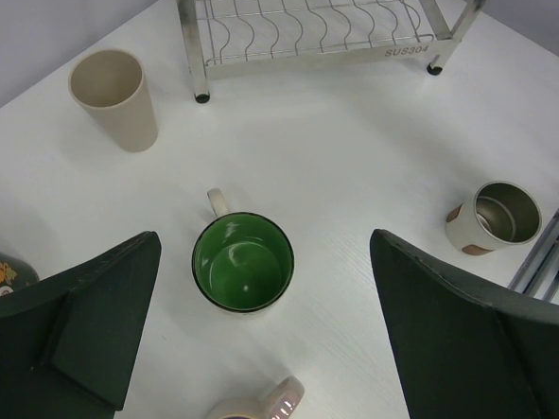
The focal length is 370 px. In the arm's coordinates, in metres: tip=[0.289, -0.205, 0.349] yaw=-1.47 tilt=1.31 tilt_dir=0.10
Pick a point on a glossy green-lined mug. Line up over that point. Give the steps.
Glossy green-lined mug: pixel (242, 260)
Going straight down, the gripper lands at: (264, 324)
Gap right in the picture: about -0.028 m
Gap up in the picture: about 0.075 m
Picture right, in the arm's axes = (cos(yaw), sin(yaw)) = (cos(-1.47), sin(-1.47)) = (0.101, -0.995)
Picture up, in the arm's axes = (-sin(yaw), cos(yaw)) = (0.995, 0.101)
Move = gap right * picture right + gap up * picture up = -0.028 * (0.101, -0.995) + 0.075 * (0.995, 0.101) = (0.072, 0.035) m
New position = tip + move = (0.289, -0.205) + (0.072, 0.035) = (0.361, -0.170) m
Length of the move = sqrt(0.072^2 + 0.035^2) = 0.080 m
Already lined up (within 0.02 m)? 0.080 >= 0.02, so no
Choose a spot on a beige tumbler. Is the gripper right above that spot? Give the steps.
Beige tumbler: pixel (108, 82)
Going straight down, the gripper lands at: (264, 324)
Gap right in the picture: about -0.202 m
Gap up in the picture: about 0.285 m
Picture right, in the arm's axes = (cos(yaw), sin(yaw)) = (cos(-1.47), sin(-1.47)) = (0.101, -0.995)
Picture up, in the arm's axes = (-sin(yaw), cos(yaw)) = (0.995, 0.101)
Move = gap right * picture right + gap up * picture up = -0.202 * (0.101, -0.995) + 0.285 * (0.995, 0.101) = (0.263, 0.230) m
New position = tip + move = (0.289, -0.205) + (0.263, 0.230) = (0.552, 0.025) m
Length of the move = sqrt(0.263^2 + 0.230^2) = 0.349 m
Lined up (within 0.02 m)? 0.349 >= 0.02, so no
